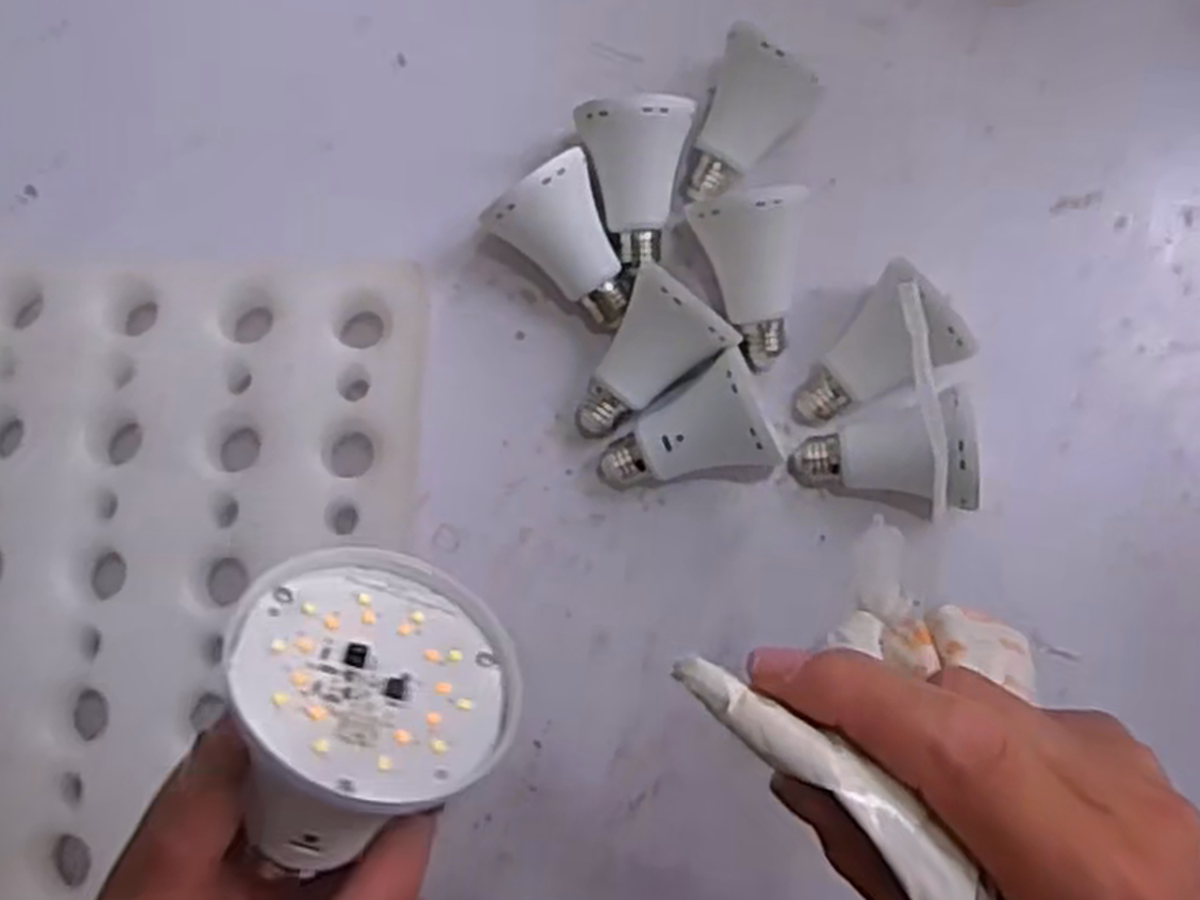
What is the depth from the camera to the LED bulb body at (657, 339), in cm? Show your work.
Opposite edges: (578, 429), (730, 324)
Real size parallel to the image plane ≈ 9.8 cm
Size in pixels = √((730 - 578)² + (429 - 324)²) = 185 px
Focal length ≈ 1060 px
Distance = focal length · real size / size in pixels = 1060 · 9.8 / 185 = 56.2 cm
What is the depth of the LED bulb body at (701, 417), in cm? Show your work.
Opposite edges: (607, 483), (750, 370)
Real size parallel to the image plane ≈ 9.5 cm
Size in pixels = √((750 - 607)² + (483 - 370)²) = 182 px
Distance = focal length · real size / size in pixels = 1060 · 9.5 / 182 = 55.3 cm
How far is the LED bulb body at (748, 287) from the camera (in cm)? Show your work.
Opposite edges: (785, 185), (756, 371)
Real size parallel to the image plane ≈ 10.0 cm
Size in pixels = √((785 - 756)² + (371 - 185)²) = 188 px
Distance = focal length · real size / size in pixels = 1060 · 10.0 / 188 = 56.4 cm
